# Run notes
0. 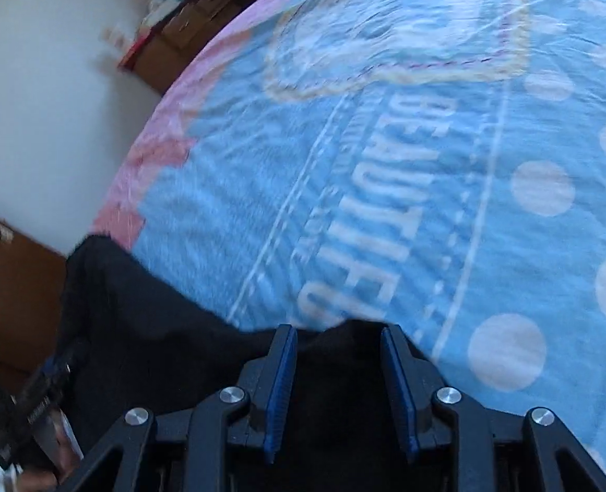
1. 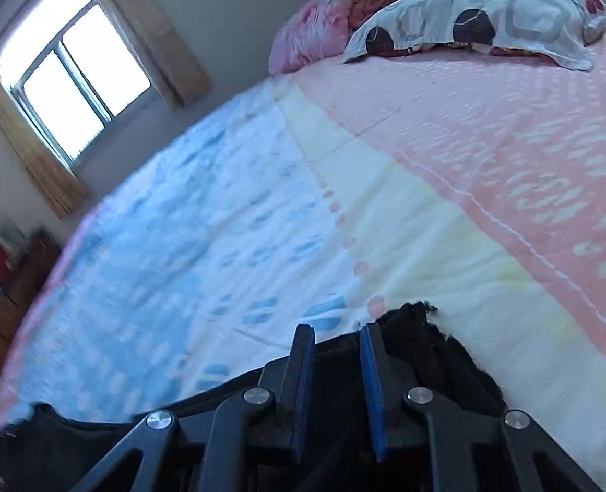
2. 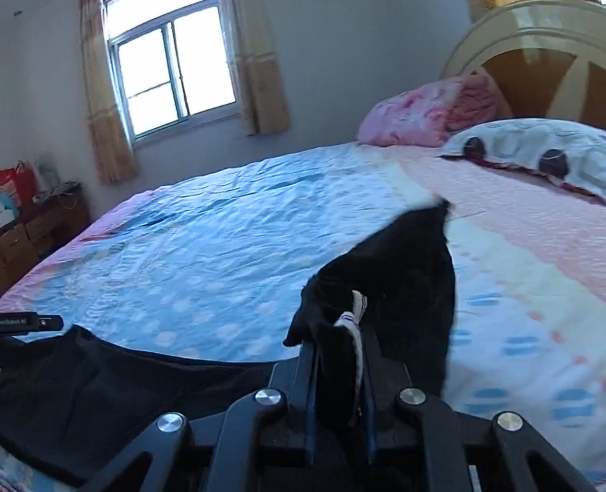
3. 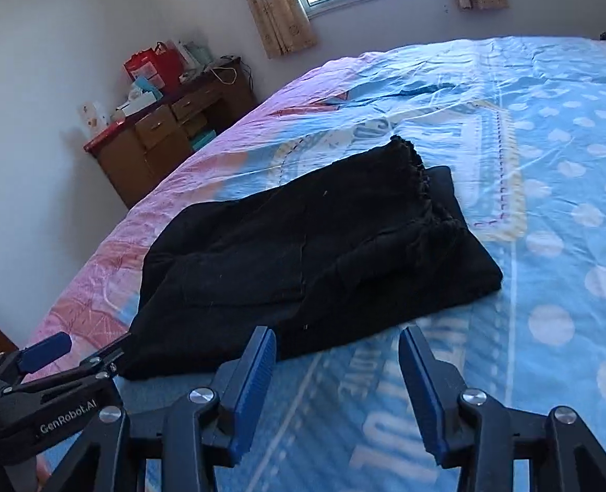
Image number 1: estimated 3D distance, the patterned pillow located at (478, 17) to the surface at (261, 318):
49.3 cm
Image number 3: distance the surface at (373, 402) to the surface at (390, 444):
2.9 cm
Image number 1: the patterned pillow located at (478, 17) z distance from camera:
33.1 cm
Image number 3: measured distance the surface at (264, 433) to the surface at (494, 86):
61.6 cm
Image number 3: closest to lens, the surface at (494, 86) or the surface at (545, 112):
the surface at (545, 112)
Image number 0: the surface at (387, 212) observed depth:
16.0 cm
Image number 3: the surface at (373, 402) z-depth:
16.8 cm
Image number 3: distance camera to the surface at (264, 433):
17.7 cm
